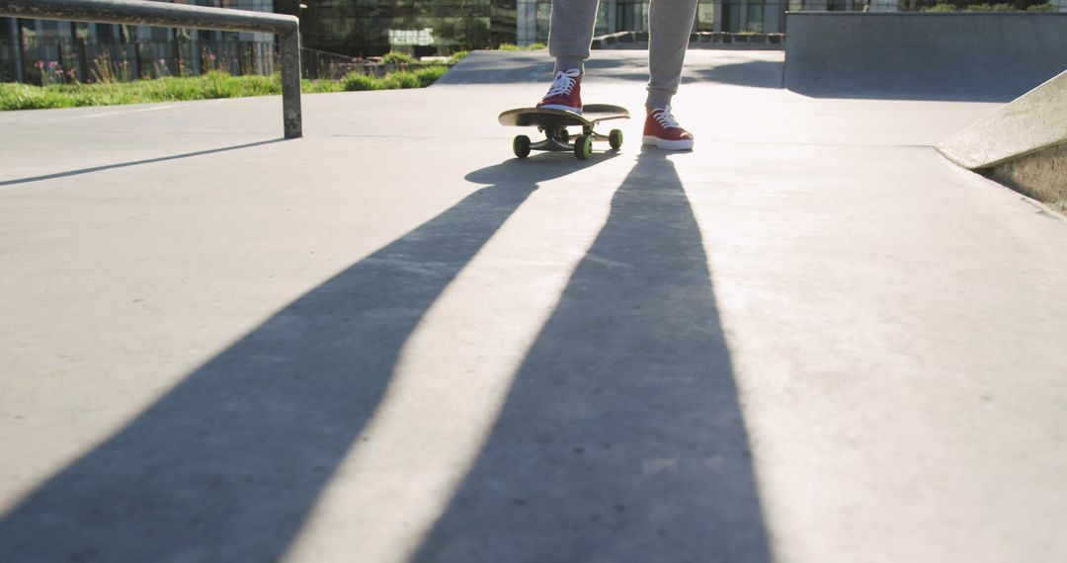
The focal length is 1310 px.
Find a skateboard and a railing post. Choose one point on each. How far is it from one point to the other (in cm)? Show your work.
Skateboard: at (560, 125), depth ≈ 361.1 cm
Railing post: at (290, 84), depth ≈ 390.2 cm
Offset across the image ≈ 81.1 cm
Depth offset = 390.2 - 361.1 = 29.1 cm
Total distance = √(offset across the image² + depth offset²) = √(81.1² + 29.1²) = 86.2 cm
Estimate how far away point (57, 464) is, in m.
1.884
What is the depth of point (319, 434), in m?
1.929
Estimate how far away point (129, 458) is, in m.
1.892
